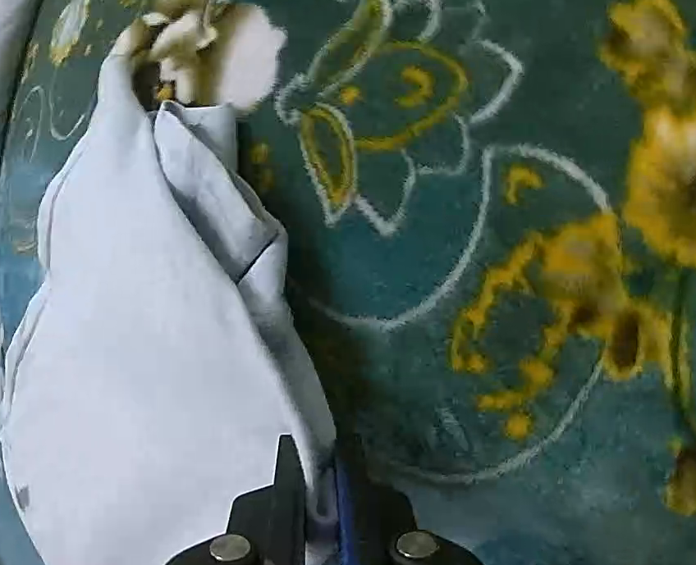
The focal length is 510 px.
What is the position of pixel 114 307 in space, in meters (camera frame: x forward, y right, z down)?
(0.186, -0.093, 0.009)

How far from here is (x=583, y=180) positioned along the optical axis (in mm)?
110

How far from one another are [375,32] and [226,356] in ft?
0.357

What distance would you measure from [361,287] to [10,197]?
38.2 centimetres

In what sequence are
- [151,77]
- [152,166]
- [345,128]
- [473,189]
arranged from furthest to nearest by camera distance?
[151,77], [152,166], [345,128], [473,189]

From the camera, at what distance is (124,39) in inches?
9.50

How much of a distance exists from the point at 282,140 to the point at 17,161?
33.5 centimetres

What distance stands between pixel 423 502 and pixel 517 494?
29 millimetres

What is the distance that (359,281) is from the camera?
0.488ft

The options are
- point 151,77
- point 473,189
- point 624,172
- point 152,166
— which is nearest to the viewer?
point 624,172

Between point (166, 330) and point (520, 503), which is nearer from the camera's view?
point (520, 503)

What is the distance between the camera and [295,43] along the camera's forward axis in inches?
6.34

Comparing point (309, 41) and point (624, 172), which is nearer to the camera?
point (624, 172)

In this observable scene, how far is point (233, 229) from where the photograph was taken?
0.514 feet

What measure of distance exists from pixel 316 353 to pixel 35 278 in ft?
0.891

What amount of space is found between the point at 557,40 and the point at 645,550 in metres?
0.131

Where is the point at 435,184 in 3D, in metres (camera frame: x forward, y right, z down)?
(0.134, 0.024, -0.027)

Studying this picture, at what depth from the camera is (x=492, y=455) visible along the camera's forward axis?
0.123 m

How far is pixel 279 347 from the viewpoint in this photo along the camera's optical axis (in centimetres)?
14.1

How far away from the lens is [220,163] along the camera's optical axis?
16.5cm

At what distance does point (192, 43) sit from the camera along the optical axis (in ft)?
0.656

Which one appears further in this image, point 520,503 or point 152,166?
point 152,166

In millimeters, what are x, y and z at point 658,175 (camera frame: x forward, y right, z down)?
(99, 73, -26)
